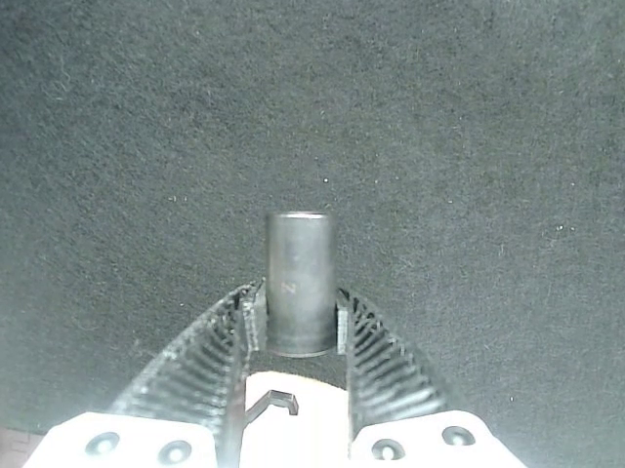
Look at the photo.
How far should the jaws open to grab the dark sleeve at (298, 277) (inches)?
The width of the dark sleeve at (298, 277) is 0.7 inches.

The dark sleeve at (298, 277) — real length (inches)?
The estimate for the length of the dark sleeve at (298, 277) is 1.5 inches.

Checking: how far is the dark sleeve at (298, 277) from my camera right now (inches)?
Along the camera's viewing axis, the dark sleeve at (298, 277) is 4.4 inches out.

